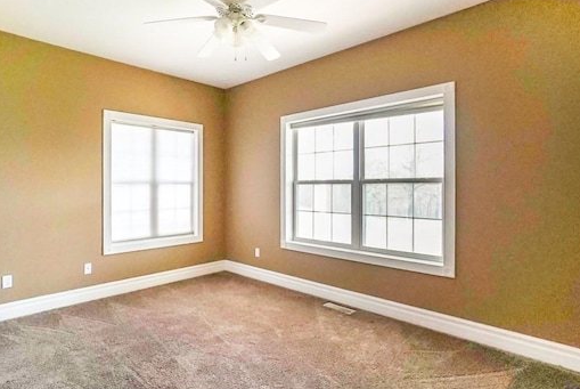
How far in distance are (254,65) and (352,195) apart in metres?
2.06

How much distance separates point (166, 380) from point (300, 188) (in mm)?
2740

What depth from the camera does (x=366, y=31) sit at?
130 inches

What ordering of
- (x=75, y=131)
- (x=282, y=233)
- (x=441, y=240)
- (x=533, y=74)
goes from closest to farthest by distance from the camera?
(x=533, y=74) < (x=441, y=240) < (x=75, y=131) < (x=282, y=233)

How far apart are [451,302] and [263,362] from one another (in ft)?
5.68

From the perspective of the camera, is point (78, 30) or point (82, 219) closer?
point (78, 30)

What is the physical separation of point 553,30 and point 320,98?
2227 mm

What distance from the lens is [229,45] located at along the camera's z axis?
3501 millimetres

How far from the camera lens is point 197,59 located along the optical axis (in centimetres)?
403

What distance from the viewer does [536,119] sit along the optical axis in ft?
8.45

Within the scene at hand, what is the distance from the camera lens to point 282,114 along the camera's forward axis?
177 inches

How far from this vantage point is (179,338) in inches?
117

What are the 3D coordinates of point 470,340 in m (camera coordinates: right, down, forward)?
(1.52, 1.23, 2.89)

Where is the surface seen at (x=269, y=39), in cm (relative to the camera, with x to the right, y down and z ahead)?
(-22, -162, 347)

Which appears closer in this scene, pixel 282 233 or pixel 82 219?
pixel 82 219

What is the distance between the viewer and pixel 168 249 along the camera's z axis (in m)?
4.65

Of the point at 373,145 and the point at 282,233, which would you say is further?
the point at 282,233

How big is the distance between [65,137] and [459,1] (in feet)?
13.5

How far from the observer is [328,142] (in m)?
4.18

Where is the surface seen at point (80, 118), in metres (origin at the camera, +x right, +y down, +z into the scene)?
(-2.40, -0.87, 3.80)

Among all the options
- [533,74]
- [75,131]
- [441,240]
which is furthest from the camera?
[75,131]

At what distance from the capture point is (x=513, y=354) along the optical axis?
2663 millimetres

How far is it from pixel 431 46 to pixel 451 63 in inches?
10.5
